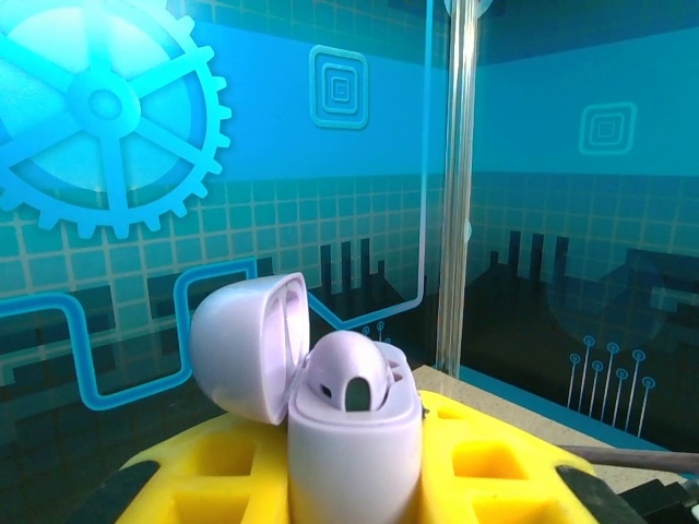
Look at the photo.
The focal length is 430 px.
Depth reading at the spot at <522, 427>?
Roughly 69.1 cm from the viewpoint.
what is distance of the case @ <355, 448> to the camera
5.3 cm from the camera.
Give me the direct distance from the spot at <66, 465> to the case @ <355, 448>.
Close to 58.0 cm.
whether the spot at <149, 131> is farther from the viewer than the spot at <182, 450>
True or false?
True.
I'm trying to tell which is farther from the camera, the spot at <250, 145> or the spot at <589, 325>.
The spot at <589, 325> is deeper.
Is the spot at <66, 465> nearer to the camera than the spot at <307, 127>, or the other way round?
It looks like the spot at <66, 465> is nearer.
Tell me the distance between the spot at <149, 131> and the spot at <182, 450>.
Straight line: 50.6 cm.
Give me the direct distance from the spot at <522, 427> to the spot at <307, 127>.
It's about 58.7 cm.
